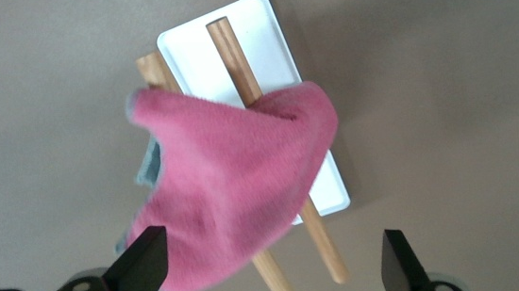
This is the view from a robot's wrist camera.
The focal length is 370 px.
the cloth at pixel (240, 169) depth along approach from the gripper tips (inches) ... 1.3
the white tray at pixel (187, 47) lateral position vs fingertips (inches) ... left: 3.5
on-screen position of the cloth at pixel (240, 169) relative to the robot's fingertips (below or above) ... above
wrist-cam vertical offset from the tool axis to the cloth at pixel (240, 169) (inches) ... up: 1.1
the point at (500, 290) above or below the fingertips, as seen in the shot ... below
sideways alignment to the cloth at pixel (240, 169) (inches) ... left: 0.8
